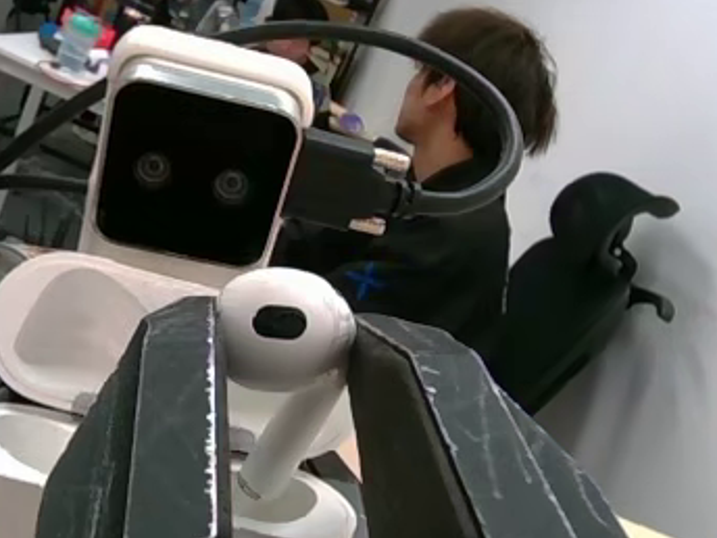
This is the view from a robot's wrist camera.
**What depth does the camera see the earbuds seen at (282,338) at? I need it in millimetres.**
98 mm

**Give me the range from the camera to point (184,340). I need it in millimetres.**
80 mm

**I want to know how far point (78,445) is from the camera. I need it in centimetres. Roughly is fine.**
7 cm

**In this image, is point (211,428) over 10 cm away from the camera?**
no

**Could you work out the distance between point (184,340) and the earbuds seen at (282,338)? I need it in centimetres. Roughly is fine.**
2 cm

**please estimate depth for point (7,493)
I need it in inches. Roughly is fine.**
4 in

